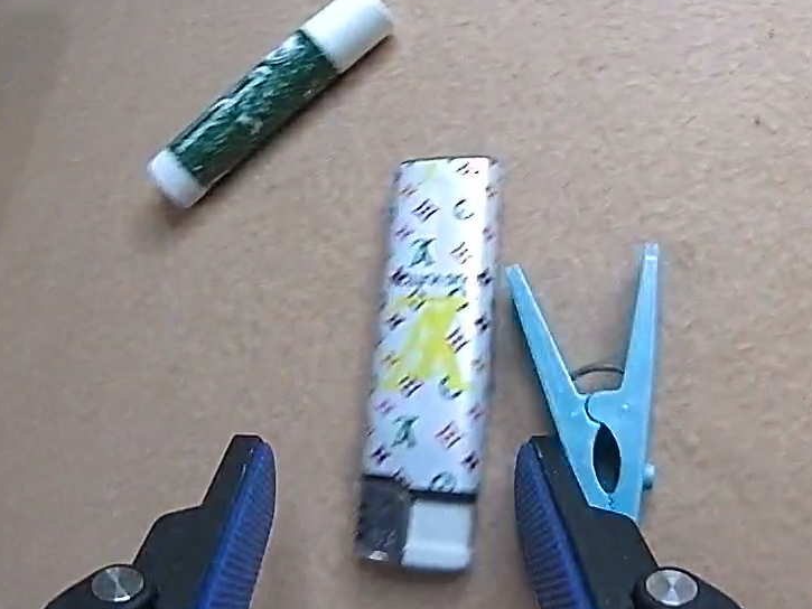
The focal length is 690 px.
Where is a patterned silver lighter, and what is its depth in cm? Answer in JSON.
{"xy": [432, 348], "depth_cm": 13.1}
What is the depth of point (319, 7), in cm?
18.5
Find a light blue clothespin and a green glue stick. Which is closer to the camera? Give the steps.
Light blue clothespin: pixel (626, 411), depth ≈ 11.5 cm
Green glue stick: pixel (270, 116), depth ≈ 16.6 cm
Comparison: 11.5 < 16.6
Closer: light blue clothespin
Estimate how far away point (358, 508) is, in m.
0.126
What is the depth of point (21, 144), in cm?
21.3
